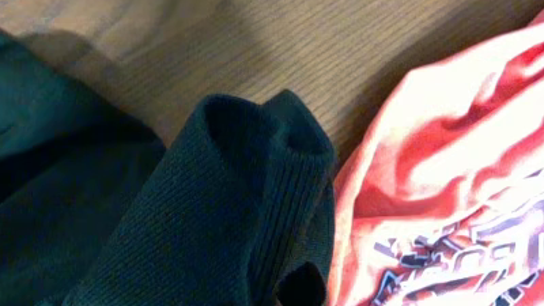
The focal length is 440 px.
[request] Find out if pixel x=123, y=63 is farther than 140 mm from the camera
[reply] Yes.
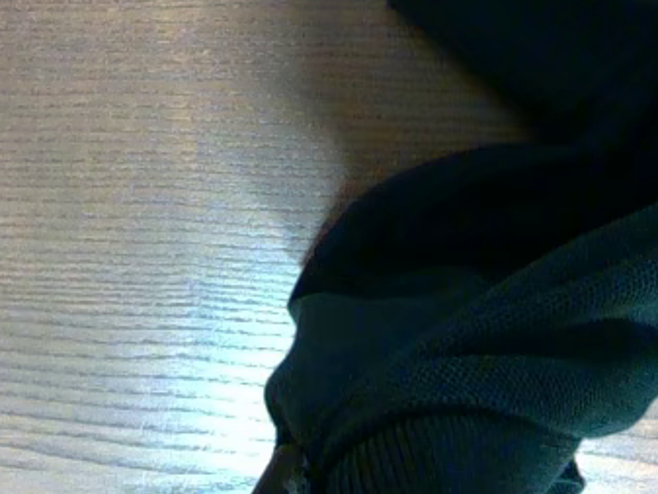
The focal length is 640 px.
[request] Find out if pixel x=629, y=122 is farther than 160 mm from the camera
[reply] Yes.
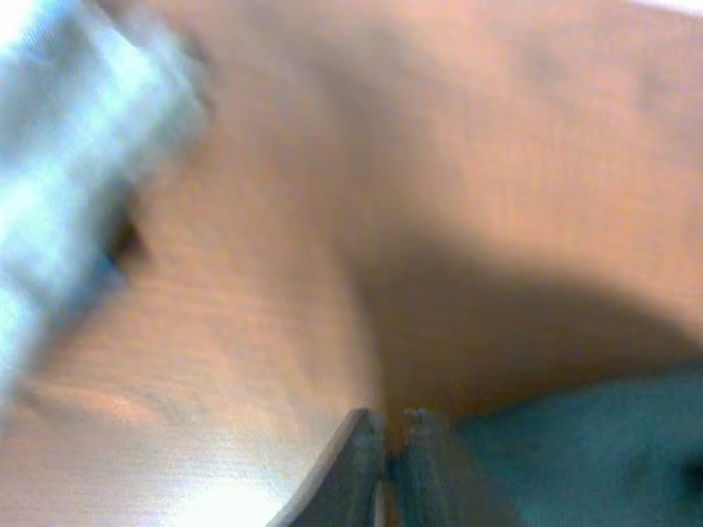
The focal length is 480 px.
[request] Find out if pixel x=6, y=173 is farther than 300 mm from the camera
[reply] No.
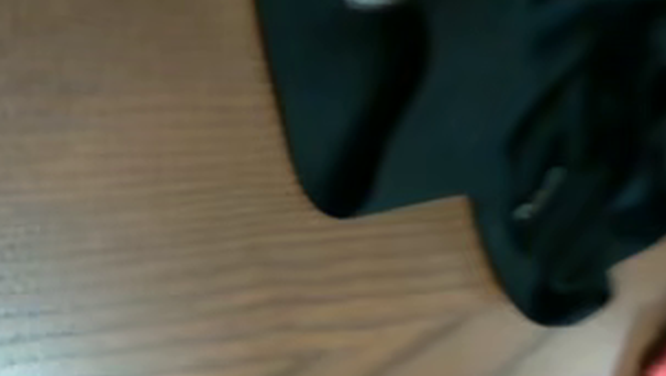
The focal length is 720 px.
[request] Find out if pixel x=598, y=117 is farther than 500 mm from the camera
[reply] No.
